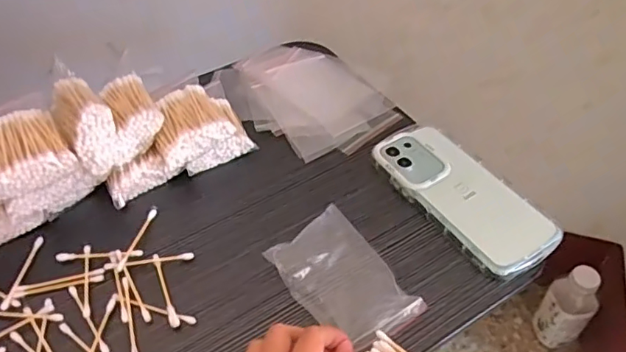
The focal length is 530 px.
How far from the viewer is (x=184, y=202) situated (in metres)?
0.48

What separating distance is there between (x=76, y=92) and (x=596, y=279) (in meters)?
0.71

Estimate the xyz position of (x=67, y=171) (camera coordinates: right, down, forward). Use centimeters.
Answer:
(-19.4, -0.4, 42.1)

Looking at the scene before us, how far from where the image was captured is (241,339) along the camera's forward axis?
39.4 centimetres

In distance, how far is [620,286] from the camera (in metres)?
0.78

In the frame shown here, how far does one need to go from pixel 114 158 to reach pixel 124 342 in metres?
0.16

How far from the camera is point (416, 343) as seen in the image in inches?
15.73

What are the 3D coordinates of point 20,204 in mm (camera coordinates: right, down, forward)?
(-232, 22, 423)

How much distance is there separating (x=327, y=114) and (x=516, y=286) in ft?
0.77

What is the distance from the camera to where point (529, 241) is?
427 mm

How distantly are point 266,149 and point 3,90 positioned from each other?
0.73m

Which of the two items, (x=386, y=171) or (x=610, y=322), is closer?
(x=386, y=171)

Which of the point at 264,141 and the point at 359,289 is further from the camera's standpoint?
the point at 264,141

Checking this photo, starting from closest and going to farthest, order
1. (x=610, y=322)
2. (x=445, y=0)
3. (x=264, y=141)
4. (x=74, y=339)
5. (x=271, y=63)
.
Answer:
(x=74, y=339), (x=264, y=141), (x=271, y=63), (x=445, y=0), (x=610, y=322)

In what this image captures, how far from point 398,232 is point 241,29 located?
19.21 inches

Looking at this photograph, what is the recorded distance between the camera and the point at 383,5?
66.9cm

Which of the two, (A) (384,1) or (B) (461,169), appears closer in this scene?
(B) (461,169)

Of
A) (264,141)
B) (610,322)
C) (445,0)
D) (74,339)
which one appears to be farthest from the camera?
(610,322)

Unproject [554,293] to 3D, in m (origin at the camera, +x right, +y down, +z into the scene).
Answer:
(0.360, 0.175, 0.794)

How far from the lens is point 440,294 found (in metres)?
0.42

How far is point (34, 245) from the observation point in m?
0.45

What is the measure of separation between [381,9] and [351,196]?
302mm

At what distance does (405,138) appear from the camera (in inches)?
19.87
